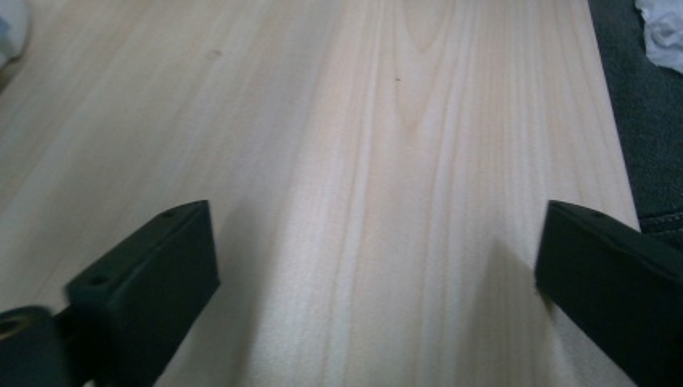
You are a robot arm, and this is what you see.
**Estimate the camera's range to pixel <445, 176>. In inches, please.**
4.5 in

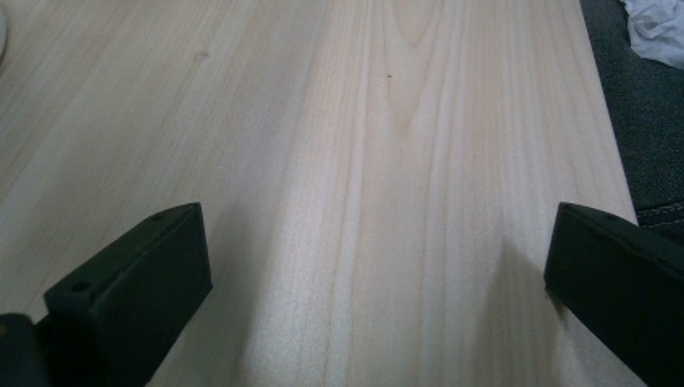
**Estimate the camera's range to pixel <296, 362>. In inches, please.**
3.5 in

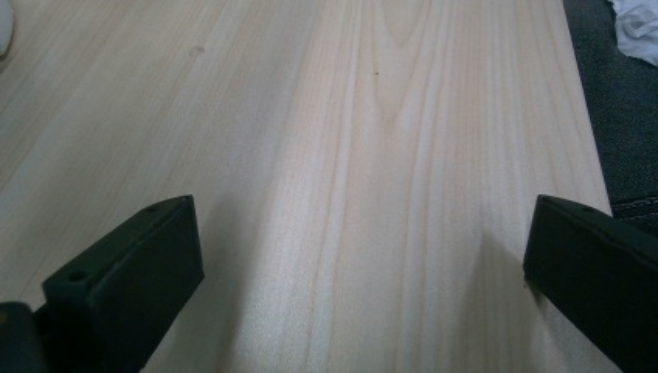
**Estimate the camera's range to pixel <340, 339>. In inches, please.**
3.5 in

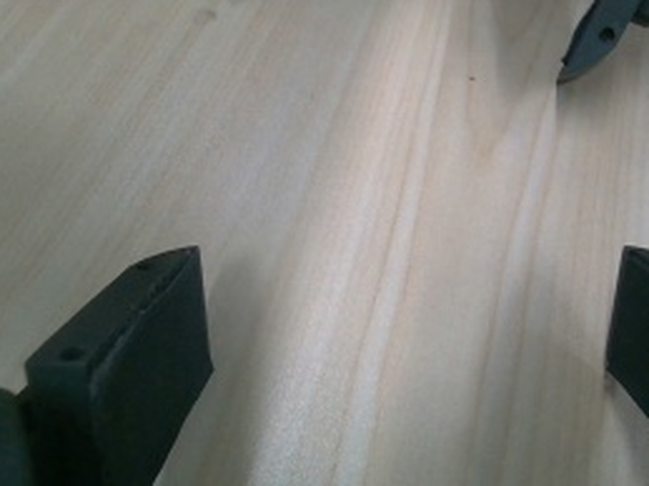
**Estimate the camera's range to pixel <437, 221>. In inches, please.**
4.7 in

